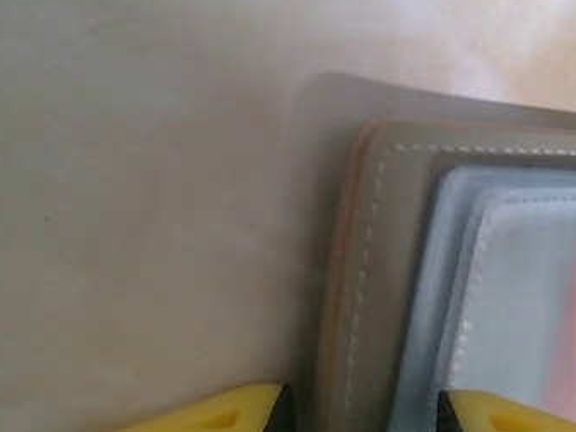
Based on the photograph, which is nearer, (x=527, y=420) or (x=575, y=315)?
(x=527, y=420)

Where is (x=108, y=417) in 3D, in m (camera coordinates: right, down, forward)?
(-0.021, 0.024, 0.084)

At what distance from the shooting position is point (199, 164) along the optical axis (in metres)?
0.079

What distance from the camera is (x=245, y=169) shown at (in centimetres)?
8.1

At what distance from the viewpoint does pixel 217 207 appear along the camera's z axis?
8.1 cm

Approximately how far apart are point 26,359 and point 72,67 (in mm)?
32

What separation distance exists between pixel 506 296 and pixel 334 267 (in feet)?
0.095

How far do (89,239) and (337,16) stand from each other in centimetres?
3.8

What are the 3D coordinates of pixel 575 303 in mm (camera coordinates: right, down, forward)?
(46, 14, 105)

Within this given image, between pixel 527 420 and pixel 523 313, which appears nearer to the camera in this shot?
pixel 527 420

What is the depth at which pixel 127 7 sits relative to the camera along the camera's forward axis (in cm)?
6.9

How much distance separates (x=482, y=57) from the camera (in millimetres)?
92

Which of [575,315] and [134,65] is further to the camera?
[575,315]

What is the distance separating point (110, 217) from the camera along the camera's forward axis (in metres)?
0.076

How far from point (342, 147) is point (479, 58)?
0.025 metres

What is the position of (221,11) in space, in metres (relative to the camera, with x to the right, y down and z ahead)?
(-0.007, -0.022, 0.074)

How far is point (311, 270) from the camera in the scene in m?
0.091

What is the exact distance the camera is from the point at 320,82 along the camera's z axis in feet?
0.269

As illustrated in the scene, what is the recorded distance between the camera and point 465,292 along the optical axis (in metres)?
0.093
